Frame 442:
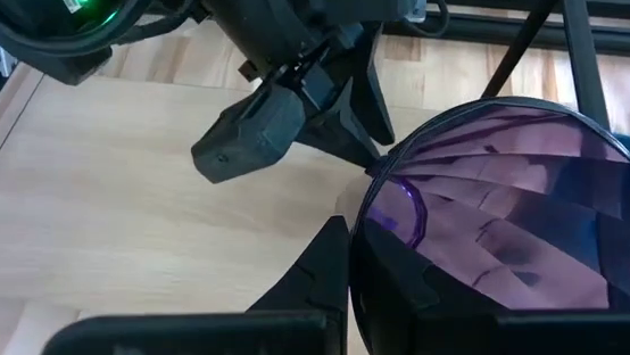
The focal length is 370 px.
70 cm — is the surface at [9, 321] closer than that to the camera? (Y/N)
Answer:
Y
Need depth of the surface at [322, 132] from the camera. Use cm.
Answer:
21.1 cm
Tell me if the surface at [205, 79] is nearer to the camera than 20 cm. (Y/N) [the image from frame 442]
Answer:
N
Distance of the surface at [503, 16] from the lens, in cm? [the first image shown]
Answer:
38.4 cm
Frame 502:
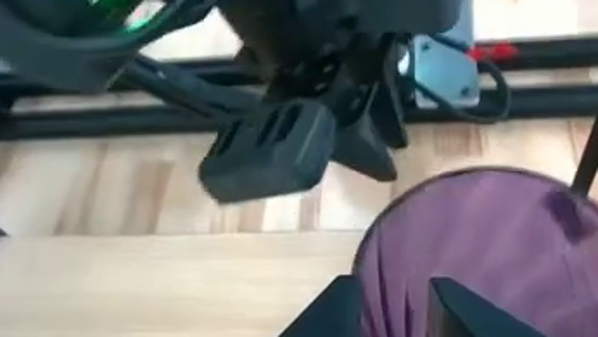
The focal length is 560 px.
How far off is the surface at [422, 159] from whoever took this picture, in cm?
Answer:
43.1 cm
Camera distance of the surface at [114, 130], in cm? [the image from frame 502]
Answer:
51.3 cm
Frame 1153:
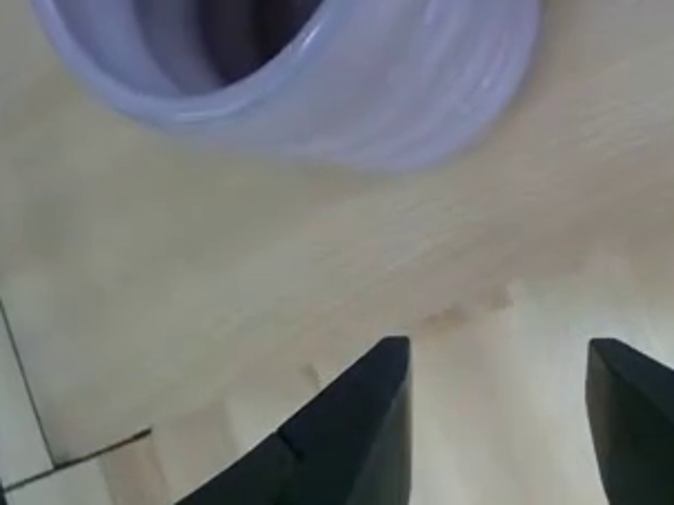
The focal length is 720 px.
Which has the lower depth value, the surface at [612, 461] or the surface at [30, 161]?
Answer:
The surface at [612, 461]
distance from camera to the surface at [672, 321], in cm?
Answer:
23.1 cm
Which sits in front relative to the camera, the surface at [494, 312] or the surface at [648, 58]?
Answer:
The surface at [648, 58]
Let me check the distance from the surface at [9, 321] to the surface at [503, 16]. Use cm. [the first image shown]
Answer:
54.0 cm
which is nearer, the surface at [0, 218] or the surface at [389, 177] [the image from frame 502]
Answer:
The surface at [389, 177]
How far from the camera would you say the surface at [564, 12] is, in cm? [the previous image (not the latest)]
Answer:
48.1 cm
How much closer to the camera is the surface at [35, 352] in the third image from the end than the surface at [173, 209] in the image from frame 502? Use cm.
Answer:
16.0 cm
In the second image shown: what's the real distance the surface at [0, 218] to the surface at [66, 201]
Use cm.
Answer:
5.8 cm
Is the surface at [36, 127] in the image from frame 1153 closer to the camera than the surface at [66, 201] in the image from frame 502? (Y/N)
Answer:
Y
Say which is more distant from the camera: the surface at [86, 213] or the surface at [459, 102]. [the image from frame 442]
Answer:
The surface at [459, 102]
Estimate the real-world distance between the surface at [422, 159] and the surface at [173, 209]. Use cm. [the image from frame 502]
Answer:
20.0 cm
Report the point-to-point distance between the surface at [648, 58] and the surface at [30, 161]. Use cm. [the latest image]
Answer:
23.0 cm
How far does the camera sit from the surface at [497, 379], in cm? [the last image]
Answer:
26.1 cm
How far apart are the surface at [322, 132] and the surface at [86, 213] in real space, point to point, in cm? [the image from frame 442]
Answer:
20.4 cm
